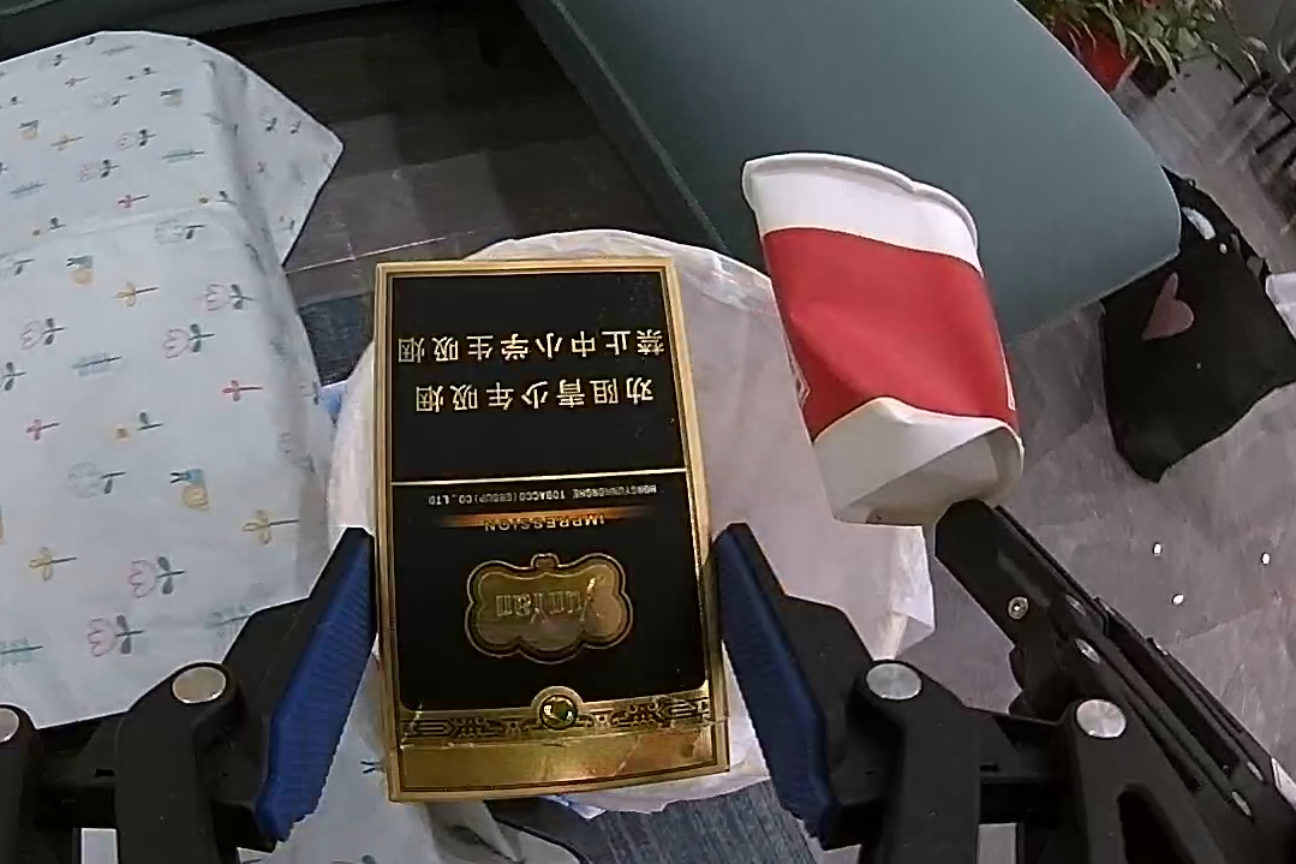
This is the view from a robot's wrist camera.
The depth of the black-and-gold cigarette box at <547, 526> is 11.7 cm.
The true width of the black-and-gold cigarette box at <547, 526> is 5.5 cm.
